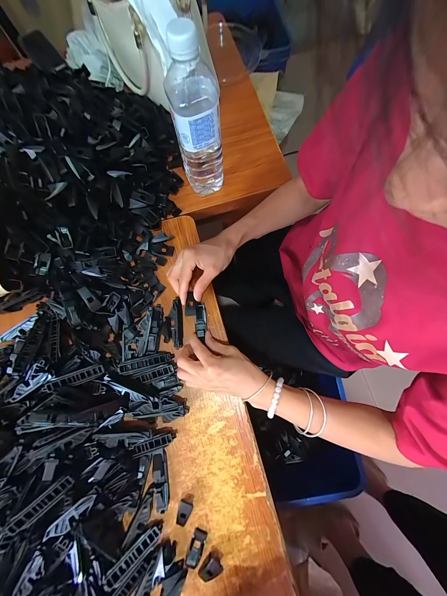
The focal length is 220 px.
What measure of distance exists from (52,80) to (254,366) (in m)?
0.62

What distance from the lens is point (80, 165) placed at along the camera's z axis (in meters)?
0.35

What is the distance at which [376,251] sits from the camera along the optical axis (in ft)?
0.78

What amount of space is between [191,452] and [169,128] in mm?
566

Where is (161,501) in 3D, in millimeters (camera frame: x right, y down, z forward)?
(-86, 280, 306)

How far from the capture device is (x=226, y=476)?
1.057ft

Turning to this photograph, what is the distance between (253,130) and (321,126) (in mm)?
189

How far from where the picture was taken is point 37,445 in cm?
29.2

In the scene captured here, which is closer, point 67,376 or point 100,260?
point 67,376

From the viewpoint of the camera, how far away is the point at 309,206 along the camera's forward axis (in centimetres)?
39.1

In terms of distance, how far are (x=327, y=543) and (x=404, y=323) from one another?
0.93 m

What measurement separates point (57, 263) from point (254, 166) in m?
0.39

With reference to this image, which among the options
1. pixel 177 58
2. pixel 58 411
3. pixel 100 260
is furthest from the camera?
pixel 100 260

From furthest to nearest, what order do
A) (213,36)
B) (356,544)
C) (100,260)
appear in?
(356,544) > (213,36) > (100,260)

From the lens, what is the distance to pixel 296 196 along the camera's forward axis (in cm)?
37.0

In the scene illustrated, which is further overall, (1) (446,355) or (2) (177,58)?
(2) (177,58)

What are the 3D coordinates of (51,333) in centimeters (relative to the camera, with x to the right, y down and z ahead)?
(-27.2, 5.6, 35.2)

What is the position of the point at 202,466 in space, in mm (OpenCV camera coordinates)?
(-31, 246, 326)

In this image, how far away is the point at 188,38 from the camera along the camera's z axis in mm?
217

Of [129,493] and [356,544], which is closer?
[129,493]

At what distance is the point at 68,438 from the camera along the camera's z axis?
0.963 feet

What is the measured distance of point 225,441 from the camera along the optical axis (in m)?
0.33

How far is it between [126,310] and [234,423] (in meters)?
0.24
